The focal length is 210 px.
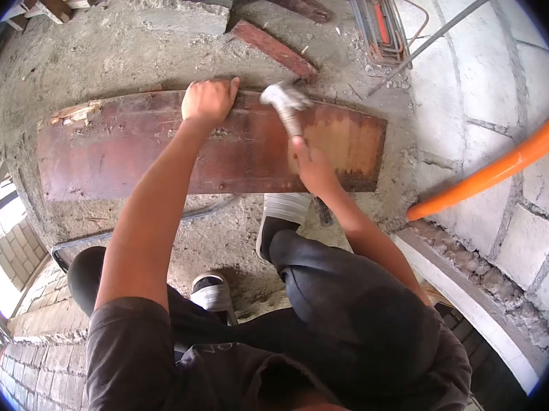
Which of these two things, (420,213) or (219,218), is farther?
(420,213)

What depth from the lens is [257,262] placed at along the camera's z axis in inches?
24.93

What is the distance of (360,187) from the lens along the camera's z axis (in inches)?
22.96

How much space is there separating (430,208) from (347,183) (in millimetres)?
460

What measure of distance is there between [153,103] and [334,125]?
40.8 centimetres

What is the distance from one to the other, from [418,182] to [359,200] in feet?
0.97

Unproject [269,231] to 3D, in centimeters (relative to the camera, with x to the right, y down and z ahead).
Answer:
(-1.2, 6.8, 54.7)

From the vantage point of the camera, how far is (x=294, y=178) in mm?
484

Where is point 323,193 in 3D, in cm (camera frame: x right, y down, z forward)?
(8.8, -2.2, 37.4)

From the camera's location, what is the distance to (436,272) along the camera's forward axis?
0.53 m

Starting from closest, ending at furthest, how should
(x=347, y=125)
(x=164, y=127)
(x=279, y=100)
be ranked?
1. (x=279, y=100)
2. (x=164, y=127)
3. (x=347, y=125)

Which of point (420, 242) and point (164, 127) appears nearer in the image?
point (164, 127)

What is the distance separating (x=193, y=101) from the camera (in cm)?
33.1

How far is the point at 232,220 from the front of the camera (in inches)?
21.97

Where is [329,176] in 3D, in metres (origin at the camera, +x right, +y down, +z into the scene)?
(0.098, -0.052, 0.368)

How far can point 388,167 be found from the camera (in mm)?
642

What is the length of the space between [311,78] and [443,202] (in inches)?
25.94

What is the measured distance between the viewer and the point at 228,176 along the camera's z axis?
44.0 centimetres

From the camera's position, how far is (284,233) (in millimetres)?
455

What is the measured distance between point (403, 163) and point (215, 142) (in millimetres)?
650

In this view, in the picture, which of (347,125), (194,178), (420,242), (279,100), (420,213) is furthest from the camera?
(420,213)

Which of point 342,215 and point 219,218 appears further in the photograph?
point 219,218

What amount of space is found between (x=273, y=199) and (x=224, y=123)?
22.1cm
